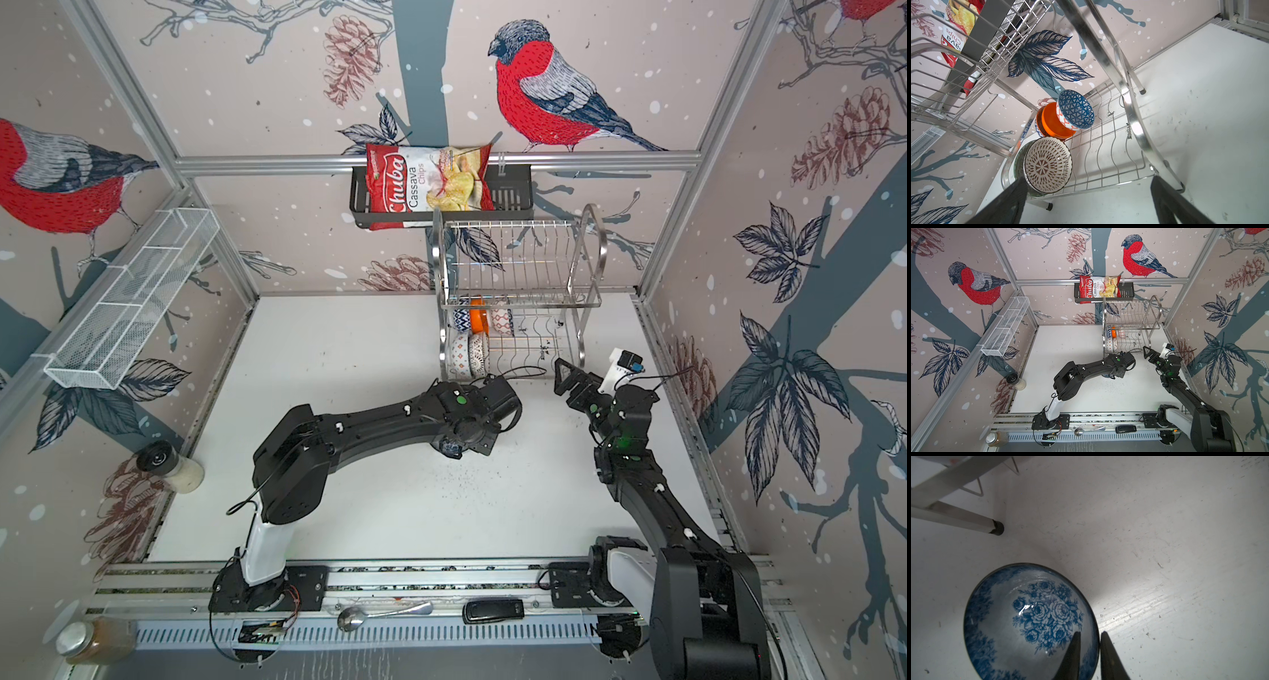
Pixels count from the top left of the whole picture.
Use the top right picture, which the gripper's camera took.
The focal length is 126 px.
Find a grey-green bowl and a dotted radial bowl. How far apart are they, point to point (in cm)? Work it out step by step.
Grey-green bowl: at (1018, 161), depth ≈ 26.6 cm
Dotted radial bowl: at (1046, 165), depth ≈ 31.7 cm
Difference in the image plane ≈ 5.1 cm
Depth difference = 31.7 - 26.6 = 5.1 cm
Distance = √(difference in the image plane² + depth difference²) = √(5.1² + 5.1²) = 7.2 cm
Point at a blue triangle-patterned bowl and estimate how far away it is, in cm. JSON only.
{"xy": [1076, 111], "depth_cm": 38.8}
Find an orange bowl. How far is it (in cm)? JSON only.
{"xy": [1054, 124], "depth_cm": 36.9}
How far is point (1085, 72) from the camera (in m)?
0.520
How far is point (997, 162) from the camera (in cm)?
81.3
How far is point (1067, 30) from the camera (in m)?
0.430
